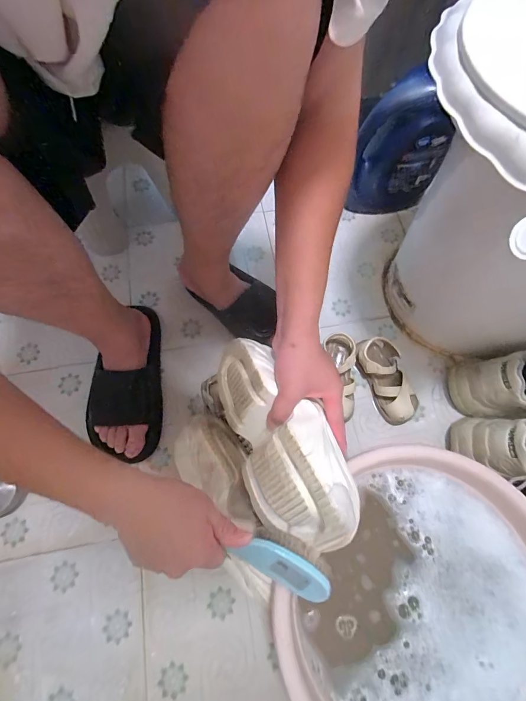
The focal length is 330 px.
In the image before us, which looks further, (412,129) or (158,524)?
(412,129)

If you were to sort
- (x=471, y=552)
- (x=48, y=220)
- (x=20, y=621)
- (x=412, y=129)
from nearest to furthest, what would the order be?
(x=48, y=220)
(x=471, y=552)
(x=20, y=621)
(x=412, y=129)

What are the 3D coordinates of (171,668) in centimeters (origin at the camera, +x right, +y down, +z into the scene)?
(-12.6, 43.8, 46.0)

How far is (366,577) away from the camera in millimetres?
422

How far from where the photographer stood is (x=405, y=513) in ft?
1.471

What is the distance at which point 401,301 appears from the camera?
620mm

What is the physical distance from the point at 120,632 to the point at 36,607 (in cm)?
12.6

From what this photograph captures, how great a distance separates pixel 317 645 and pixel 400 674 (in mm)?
98

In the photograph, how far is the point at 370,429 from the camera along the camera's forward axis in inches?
23.71

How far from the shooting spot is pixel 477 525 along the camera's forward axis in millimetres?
437

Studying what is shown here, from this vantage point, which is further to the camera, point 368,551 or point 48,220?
point 368,551

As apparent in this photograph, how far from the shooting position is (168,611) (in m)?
0.484

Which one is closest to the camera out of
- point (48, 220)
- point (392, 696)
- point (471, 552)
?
point (48, 220)

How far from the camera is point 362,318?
0.665 meters

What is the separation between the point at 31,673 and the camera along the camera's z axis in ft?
1.497

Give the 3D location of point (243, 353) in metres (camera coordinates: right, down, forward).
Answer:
(-0.026, 0.004, 0.430)

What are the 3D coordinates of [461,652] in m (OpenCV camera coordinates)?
(0.235, 0.357, 0.395)

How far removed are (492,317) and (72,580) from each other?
2.562ft

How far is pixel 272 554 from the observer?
34.4cm

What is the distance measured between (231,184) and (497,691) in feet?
2.052

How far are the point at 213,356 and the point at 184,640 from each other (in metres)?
0.427

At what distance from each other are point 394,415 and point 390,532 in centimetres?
19.6

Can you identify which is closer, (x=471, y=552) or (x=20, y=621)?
(x=471, y=552)
